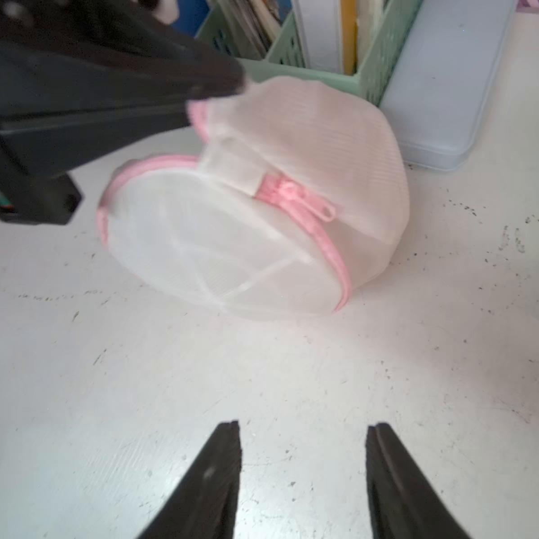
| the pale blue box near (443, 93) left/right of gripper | right |
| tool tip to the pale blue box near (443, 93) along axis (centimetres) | 25.2 |
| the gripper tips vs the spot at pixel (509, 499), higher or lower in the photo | higher |
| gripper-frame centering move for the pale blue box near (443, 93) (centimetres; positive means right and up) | (12.0, 9.9) |
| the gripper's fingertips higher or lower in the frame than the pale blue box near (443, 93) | lower |
